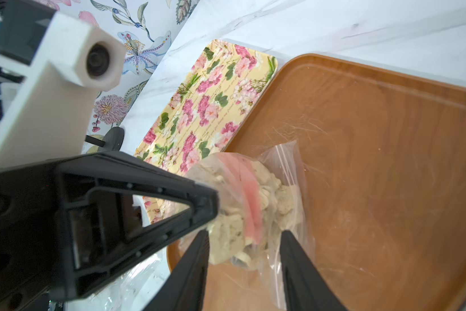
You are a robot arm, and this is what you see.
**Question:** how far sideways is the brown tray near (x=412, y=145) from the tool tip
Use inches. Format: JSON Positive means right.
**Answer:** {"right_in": 5.3}

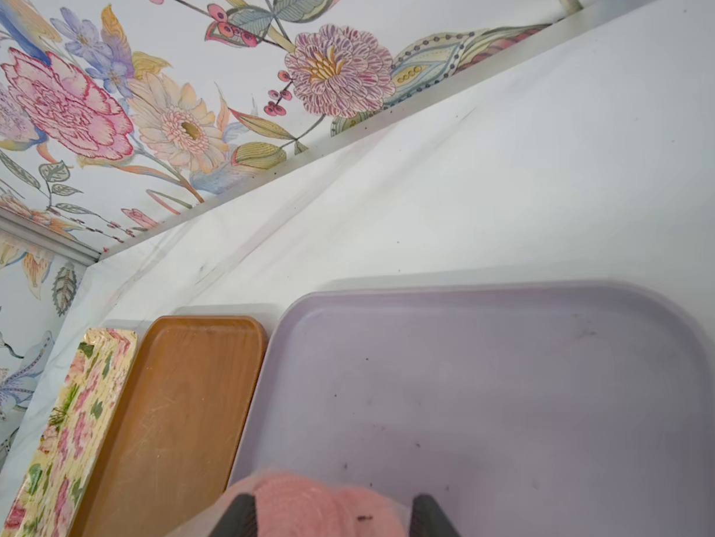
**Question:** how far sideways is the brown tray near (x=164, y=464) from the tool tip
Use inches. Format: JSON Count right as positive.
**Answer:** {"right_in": -5.5}

